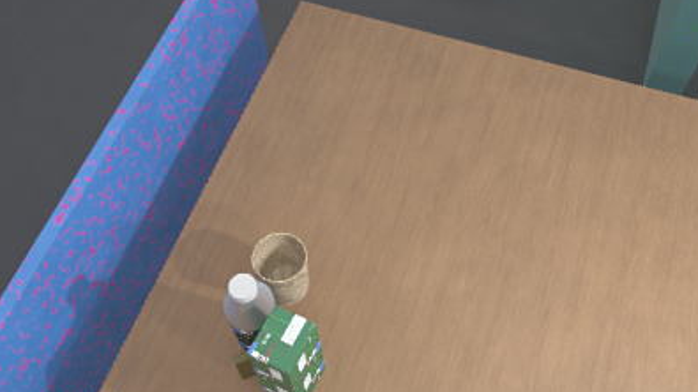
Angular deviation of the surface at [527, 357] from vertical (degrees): 90
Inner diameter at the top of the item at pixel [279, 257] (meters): 0.06
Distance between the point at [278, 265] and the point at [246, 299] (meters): 0.19
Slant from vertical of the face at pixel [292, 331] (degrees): 90
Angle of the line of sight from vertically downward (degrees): 30
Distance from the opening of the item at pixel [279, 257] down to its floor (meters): 0.08
